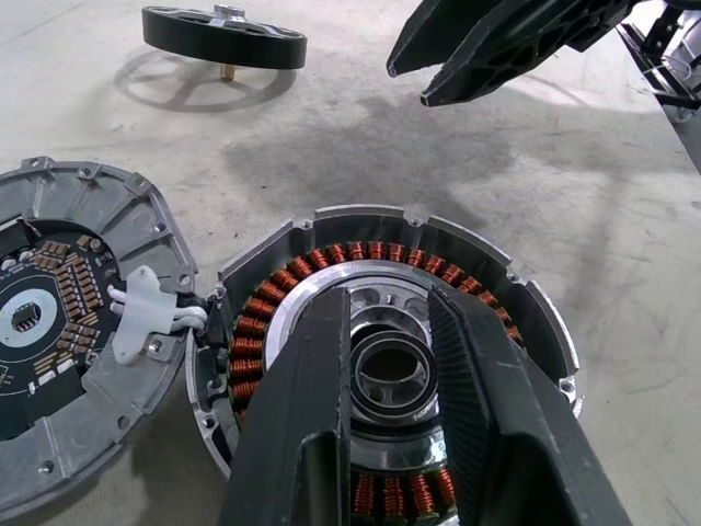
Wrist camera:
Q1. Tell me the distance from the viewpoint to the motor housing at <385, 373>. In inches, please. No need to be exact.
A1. 4 in

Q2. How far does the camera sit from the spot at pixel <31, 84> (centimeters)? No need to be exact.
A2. 22 cm

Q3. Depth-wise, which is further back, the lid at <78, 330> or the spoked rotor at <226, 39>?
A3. the spoked rotor

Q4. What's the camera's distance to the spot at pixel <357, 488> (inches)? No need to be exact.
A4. 4 in

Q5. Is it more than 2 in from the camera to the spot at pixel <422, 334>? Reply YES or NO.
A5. YES

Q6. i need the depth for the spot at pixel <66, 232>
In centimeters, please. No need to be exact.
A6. 12 cm

